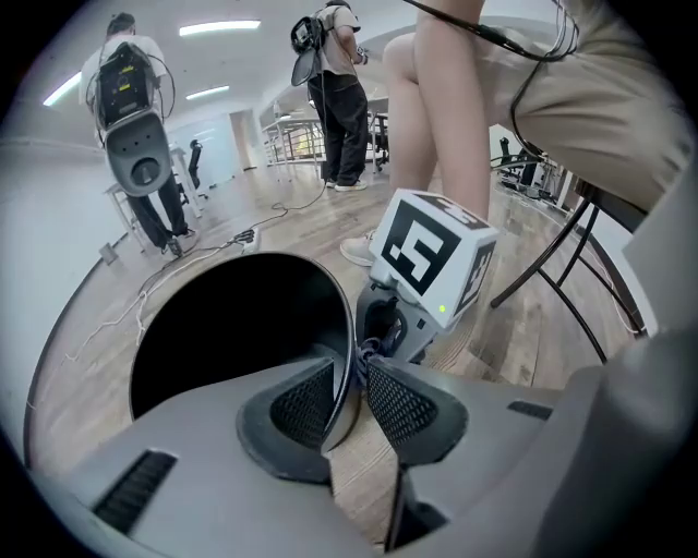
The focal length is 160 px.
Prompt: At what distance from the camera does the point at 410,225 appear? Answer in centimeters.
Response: 10.6cm

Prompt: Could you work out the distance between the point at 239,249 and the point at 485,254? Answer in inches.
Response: 34.9in

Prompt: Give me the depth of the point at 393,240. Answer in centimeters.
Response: 12.4cm

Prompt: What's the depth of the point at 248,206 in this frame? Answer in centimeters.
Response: 125.9cm

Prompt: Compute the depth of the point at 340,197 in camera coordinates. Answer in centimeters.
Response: 113.9cm

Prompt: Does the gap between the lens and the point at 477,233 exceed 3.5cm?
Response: yes

